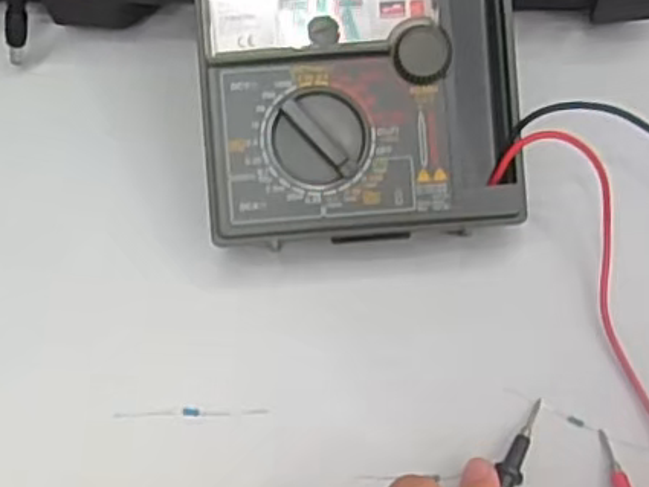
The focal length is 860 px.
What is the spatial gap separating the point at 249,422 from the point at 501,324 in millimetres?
106

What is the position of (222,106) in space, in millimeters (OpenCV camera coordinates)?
(-39, -52, 329)

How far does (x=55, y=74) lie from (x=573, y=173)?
23.6 cm

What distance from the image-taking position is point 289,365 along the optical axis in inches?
13.29

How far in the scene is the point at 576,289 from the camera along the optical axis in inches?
13.53

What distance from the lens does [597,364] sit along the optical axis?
33.0 centimetres

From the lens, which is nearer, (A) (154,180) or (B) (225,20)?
(B) (225,20)

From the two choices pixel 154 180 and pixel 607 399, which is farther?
pixel 154 180

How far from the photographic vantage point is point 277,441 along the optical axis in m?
0.33

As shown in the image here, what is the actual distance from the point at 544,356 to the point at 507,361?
1.5 cm

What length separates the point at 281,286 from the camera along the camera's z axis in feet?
1.15

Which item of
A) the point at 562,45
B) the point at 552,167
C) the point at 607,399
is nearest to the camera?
the point at 607,399

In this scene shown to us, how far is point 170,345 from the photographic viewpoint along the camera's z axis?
1.130 ft

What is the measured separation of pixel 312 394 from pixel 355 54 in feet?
0.43

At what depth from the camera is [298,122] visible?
32.8 cm

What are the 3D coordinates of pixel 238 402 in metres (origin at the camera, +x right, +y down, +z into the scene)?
(-0.033, 0.061, 0.334)

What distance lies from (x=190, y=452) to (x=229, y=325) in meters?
0.05

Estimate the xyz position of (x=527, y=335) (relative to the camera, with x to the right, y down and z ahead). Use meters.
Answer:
(0.081, 0.036, 0.338)

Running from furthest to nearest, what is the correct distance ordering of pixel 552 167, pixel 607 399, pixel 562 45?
pixel 562 45, pixel 552 167, pixel 607 399

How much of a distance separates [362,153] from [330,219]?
0.03 metres

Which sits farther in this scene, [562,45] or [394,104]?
[562,45]

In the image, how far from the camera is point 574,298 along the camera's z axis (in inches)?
13.47

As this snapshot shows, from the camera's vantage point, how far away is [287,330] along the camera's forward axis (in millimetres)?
343
